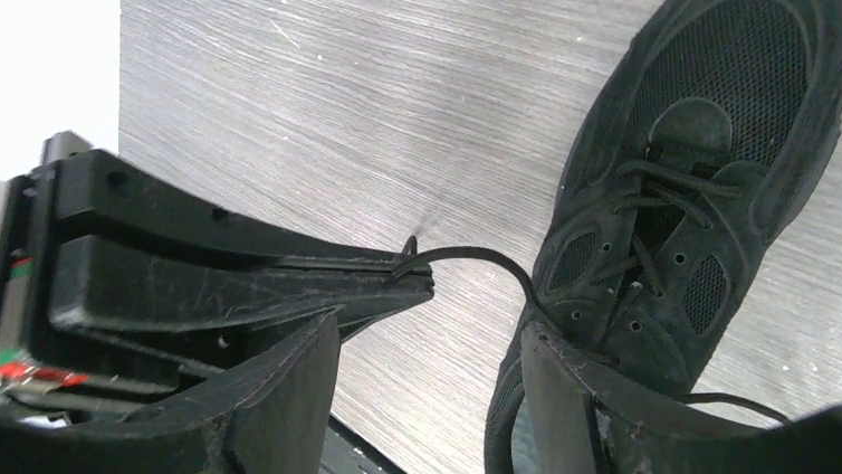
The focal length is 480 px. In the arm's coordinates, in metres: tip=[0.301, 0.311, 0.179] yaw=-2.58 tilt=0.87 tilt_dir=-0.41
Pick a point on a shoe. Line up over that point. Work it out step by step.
Shoe: pixel (706, 140)
Spot straight below the gripper: (541, 274)
Gap right in the image ≈ 0.062 m
Gap up in the image ≈ 0.059 m
Image right, in the arm's axes = (cos(yaw), sin(yaw)) = (cos(-2.58), sin(-2.58)) = (-0.846, -0.533)
Image up, in the arm's axes = (-sin(yaw), cos(yaw)) = (0.533, -0.846)
Move = gap right × image right + gap up × image up = 0.062 × (-0.846, -0.533) + 0.059 × (0.533, -0.846) = (-0.021, -0.083) m
New position = tip + move = (0.301, 0.311) + (-0.021, -0.083) = (0.280, 0.228) m
Distance to move = √((-0.021)² + (-0.083)²) = 0.086 m
Already lined up (within 0.02 m)? 0.086 ≥ 0.02, so no
